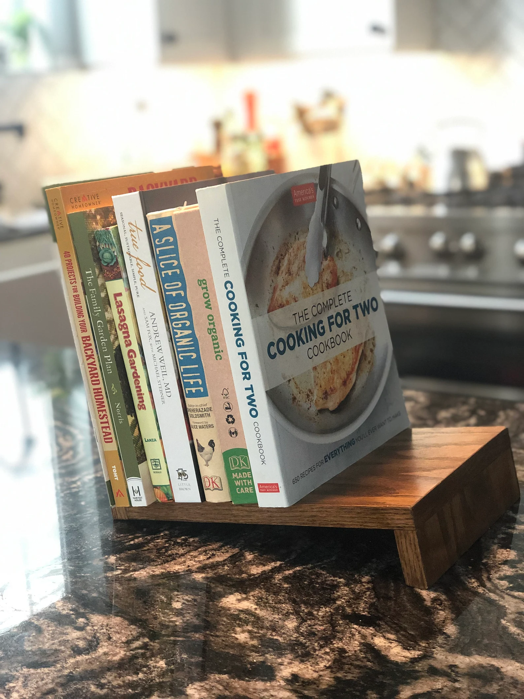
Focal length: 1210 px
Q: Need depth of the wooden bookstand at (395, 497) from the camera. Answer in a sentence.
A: It's about 92 centimetres away.
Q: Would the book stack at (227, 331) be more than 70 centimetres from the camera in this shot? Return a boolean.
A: True
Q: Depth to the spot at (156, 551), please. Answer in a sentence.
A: I'd estimate 100 centimetres.
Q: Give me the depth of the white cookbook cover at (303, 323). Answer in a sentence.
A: It's roughly 97 centimetres from the lens.
